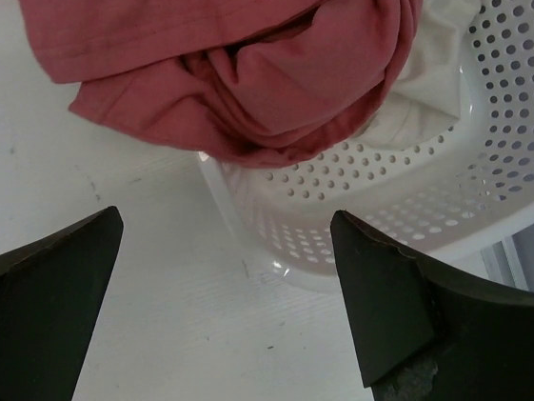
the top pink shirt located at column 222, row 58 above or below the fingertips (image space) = above
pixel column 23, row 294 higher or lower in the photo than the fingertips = lower
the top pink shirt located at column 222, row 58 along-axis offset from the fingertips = 9.3 cm
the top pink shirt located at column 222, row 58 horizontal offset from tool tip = left: 0.4 cm
